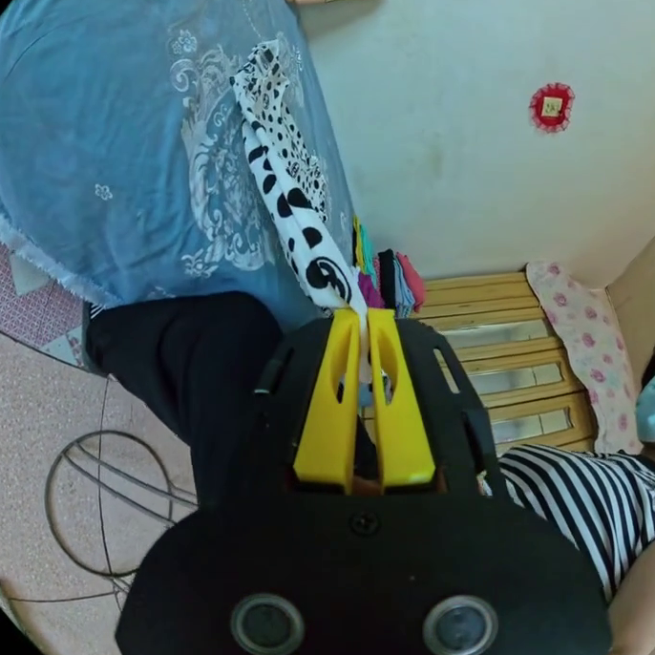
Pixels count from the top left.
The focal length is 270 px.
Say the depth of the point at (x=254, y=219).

about 0.42 metres

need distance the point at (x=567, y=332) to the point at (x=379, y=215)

about 1.85 metres

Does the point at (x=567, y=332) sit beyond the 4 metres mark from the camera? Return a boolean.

false

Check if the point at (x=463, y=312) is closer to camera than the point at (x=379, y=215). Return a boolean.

false

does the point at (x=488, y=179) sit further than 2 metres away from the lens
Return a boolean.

false

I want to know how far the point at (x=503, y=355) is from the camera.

about 1.84 metres

